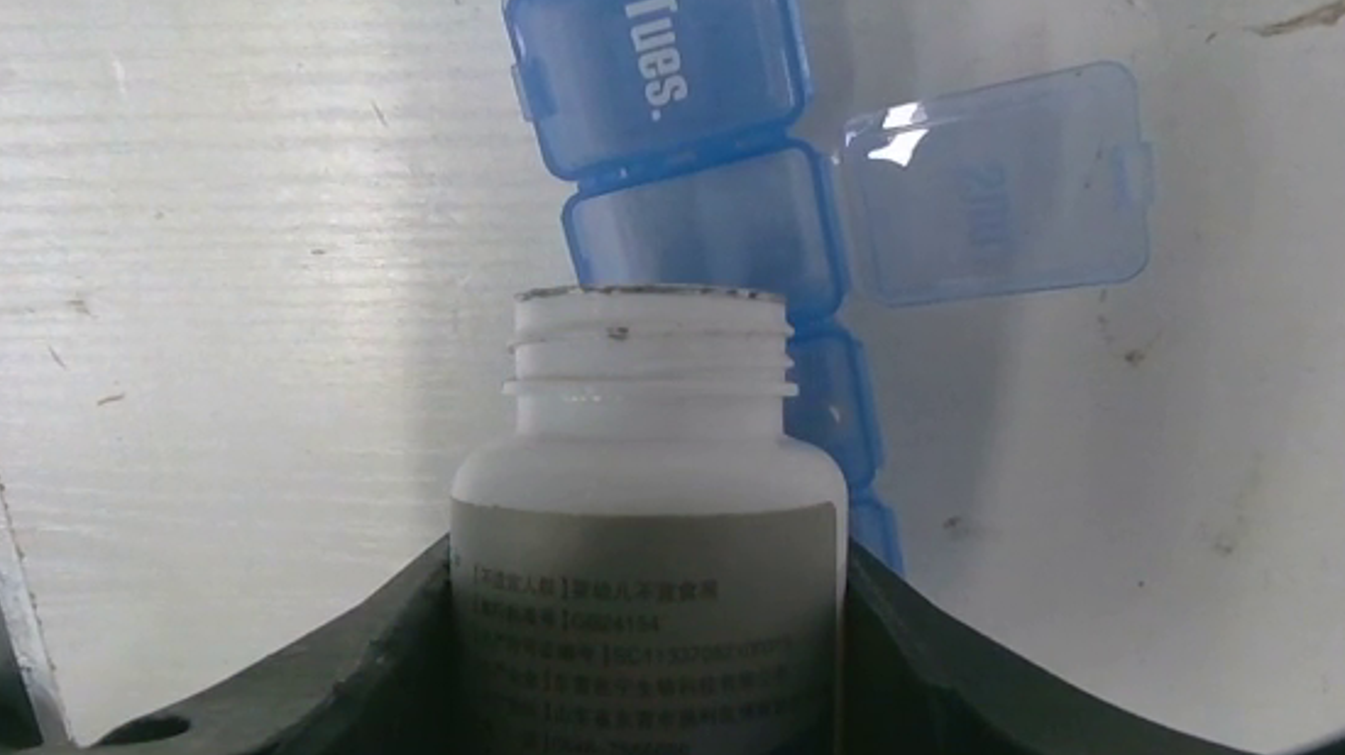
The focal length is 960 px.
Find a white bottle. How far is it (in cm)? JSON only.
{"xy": [649, 546], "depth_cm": 9.9}
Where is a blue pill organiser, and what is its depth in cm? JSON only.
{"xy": [654, 28], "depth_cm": 12.9}
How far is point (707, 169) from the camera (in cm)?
13.7
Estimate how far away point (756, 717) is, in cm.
10.3
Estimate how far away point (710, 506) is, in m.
0.100
